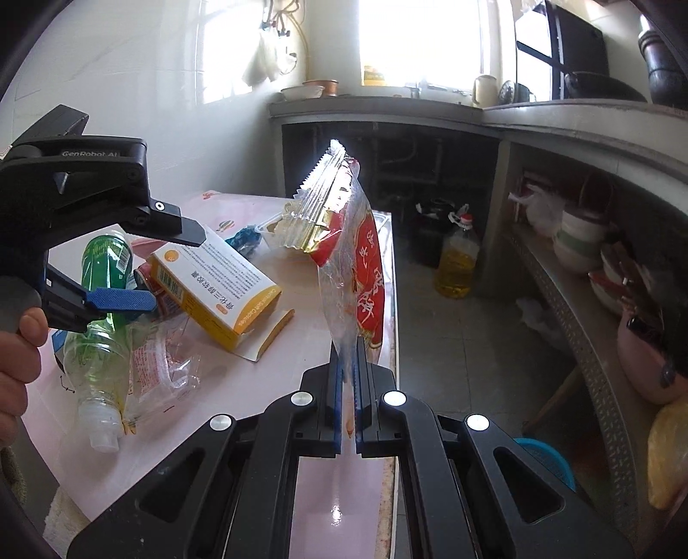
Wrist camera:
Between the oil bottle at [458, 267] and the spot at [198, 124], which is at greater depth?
the oil bottle at [458, 267]
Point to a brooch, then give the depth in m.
I don't see the brooch anywhere in the frame.
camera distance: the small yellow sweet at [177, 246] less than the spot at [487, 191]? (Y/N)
I can't tell, because I don't see any small yellow sweet.
